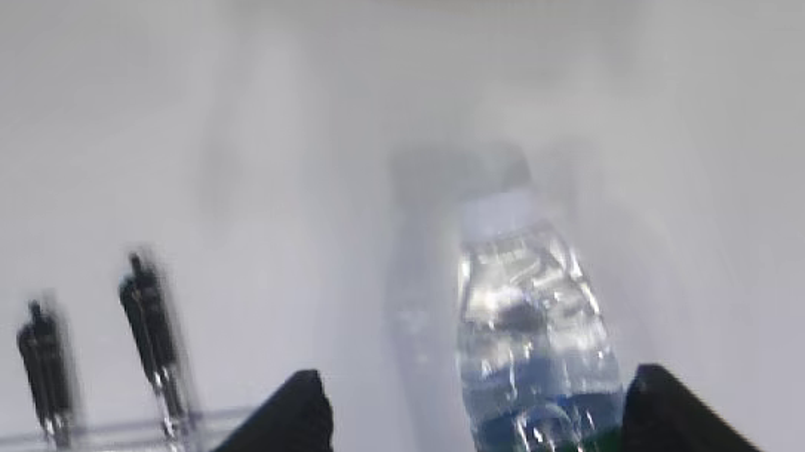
Input: Which way, right or left, would the bottle at (538, 368) travel in the picture if someone kicked it straight at the pen at (37, 341)?
(a) left
(b) right
Output: a
Input: In this photo, which way should my eyes move to go from the pen at (37, 341) to the bottle at (538, 368), left or right?
(a) left
(b) right
Output: b
